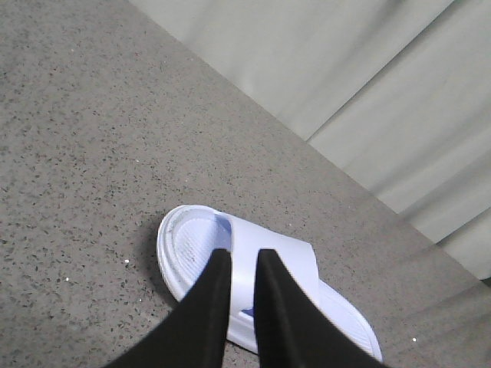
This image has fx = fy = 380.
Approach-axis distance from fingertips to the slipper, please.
I'd say 6.2 in.

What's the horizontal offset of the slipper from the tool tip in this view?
From here, 1.5 in left.

